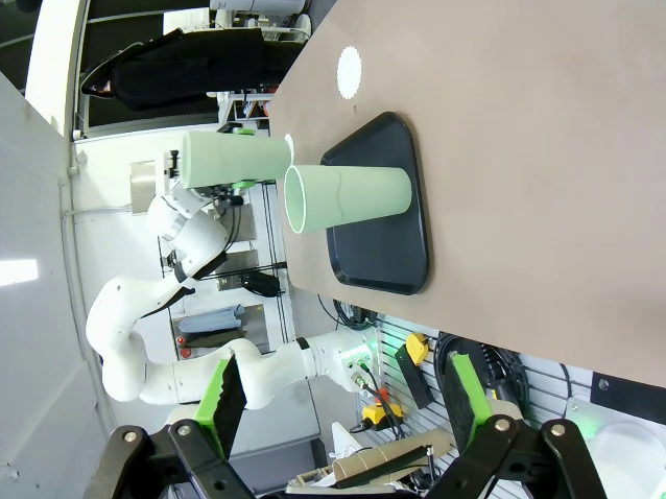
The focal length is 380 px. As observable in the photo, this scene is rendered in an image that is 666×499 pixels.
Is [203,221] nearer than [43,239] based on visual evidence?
Yes

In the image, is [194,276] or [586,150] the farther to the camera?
[194,276]

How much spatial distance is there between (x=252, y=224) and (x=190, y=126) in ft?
4.553

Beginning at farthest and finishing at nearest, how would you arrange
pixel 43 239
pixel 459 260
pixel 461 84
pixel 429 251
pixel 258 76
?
pixel 43 239, pixel 258 76, pixel 429 251, pixel 459 260, pixel 461 84

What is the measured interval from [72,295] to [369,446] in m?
3.730

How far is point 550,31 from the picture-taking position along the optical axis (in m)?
0.257

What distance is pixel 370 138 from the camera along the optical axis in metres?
0.588

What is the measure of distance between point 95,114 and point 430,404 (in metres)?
4.628

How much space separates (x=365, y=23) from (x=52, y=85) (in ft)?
13.846

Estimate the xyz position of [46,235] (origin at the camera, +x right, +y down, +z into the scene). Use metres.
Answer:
(-2.730, -0.151, 2.885)

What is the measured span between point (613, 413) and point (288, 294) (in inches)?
161.55

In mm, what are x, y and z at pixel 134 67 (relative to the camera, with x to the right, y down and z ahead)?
(-1233, -1133, 1938)

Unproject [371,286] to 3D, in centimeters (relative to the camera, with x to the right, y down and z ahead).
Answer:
(6.4, 6.2, 63.1)

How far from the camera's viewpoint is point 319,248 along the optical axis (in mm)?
885

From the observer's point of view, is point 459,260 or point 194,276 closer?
point 459,260

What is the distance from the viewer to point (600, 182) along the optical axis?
24.8 cm

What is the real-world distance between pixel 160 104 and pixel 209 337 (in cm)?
251.7

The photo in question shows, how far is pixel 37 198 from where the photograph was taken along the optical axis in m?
2.674

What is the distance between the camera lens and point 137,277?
3844mm

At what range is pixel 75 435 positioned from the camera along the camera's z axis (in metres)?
2.623

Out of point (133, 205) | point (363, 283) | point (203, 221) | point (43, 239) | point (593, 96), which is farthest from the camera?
point (133, 205)

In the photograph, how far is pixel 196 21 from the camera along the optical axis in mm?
2626

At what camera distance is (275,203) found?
4.314m
